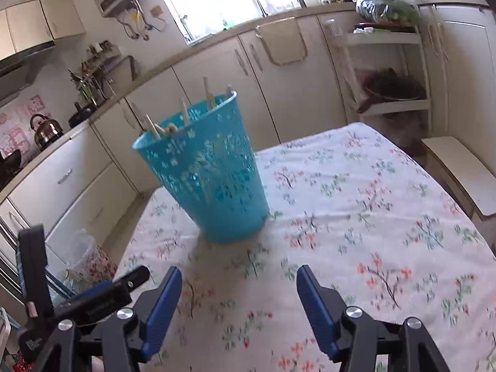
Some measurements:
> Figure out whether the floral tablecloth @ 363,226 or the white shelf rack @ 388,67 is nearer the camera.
the floral tablecloth
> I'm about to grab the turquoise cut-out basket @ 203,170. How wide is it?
~10.2 centimeters
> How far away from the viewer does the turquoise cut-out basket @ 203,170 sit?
~20.1 centimeters
